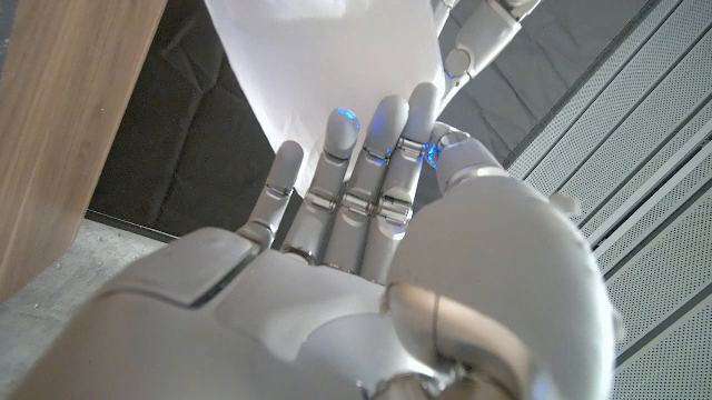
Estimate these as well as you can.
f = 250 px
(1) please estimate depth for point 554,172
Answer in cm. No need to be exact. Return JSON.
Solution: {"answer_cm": 129}
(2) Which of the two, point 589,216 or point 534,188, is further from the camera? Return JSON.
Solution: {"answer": "point 534,188"}
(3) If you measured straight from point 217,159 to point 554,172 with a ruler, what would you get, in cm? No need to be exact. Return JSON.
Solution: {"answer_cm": 152}
